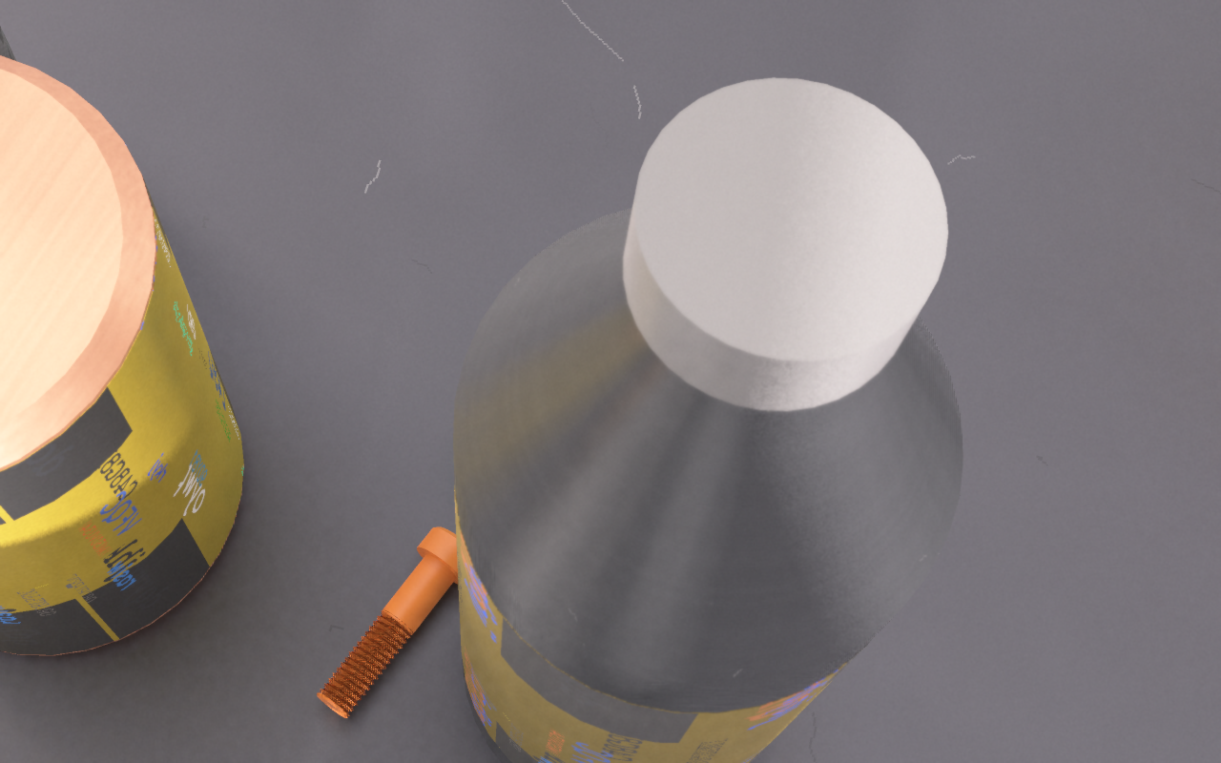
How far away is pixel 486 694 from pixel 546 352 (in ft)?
0.367

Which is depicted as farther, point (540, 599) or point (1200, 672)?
point (1200, 672)

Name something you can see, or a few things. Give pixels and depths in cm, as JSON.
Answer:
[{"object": "bottle", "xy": [705, 445], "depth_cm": 17.6}]

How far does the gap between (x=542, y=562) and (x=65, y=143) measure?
10.7cm

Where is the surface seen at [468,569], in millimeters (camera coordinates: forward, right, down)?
(233, -20, 26)

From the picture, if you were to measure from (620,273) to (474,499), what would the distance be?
0.129 ft

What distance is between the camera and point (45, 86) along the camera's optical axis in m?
0.256

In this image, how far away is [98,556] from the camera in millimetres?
285

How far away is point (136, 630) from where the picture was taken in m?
0.331

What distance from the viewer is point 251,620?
337mm

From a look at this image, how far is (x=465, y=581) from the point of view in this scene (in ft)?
0.806

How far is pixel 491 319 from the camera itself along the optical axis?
0.213 meters

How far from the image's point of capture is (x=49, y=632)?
312mm

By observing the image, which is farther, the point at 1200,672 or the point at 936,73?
the point at 936,73

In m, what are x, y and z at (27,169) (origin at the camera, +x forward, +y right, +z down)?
(0.249, -0.087, -0.032)

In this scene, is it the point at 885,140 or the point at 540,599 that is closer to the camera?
the point at 885,140

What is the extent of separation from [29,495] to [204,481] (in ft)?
0.197

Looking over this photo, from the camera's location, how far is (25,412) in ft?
0.773
